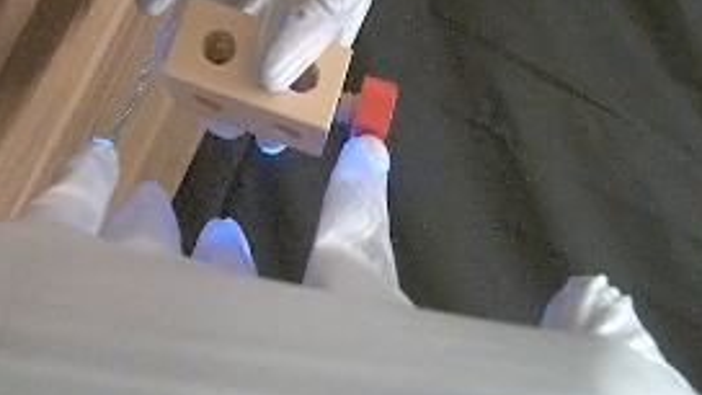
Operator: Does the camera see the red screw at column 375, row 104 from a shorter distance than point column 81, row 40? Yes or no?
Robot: Yes.
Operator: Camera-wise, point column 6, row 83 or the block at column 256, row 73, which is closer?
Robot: The block at column 256, row 73.
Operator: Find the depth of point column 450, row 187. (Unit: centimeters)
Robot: ~70.5 centimeters.
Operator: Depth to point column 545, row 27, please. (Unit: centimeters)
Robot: ~73.4 centimeters.
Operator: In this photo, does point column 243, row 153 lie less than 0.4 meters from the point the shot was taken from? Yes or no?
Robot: No.
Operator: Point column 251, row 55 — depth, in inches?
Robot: ~7.7 inches.
